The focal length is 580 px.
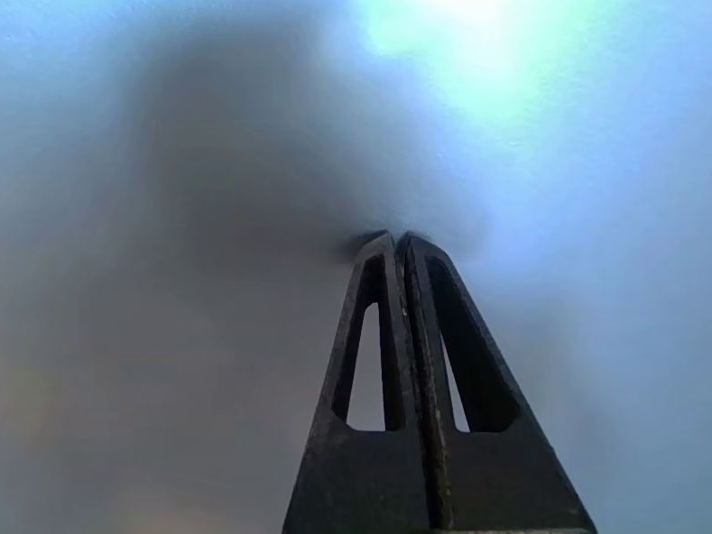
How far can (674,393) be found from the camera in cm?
20.3

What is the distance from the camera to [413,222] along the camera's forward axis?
0.162 metres

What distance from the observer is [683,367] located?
0.652ft

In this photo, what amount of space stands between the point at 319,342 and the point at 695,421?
0.468ft

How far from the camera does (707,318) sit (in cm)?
19.2

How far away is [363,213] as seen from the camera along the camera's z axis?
6.23 inches

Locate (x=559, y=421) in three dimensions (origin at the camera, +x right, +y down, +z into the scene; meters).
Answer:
(0.070, 0.053, 0.199)

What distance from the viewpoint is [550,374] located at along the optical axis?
0.626 feet

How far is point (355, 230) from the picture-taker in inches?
6.28

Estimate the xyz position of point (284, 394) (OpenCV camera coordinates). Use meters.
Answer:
(-0.021, 0.039, 0.177)

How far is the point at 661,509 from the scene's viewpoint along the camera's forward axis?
0.227 metres

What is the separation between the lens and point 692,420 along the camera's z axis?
0.689ft

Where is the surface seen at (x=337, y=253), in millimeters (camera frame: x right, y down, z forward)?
(-5, -3, 161)
